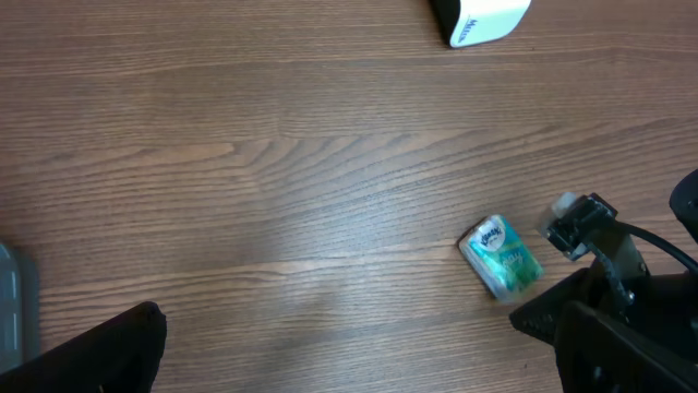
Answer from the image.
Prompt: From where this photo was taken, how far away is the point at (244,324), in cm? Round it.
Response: 32 cm

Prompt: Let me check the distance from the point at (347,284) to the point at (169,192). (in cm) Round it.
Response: 19 cm

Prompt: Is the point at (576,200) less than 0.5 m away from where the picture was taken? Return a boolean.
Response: true

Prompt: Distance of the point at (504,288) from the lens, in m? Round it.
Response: 0.35 m

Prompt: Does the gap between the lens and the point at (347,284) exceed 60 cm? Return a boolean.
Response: false

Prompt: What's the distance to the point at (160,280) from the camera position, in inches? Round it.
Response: 13 in

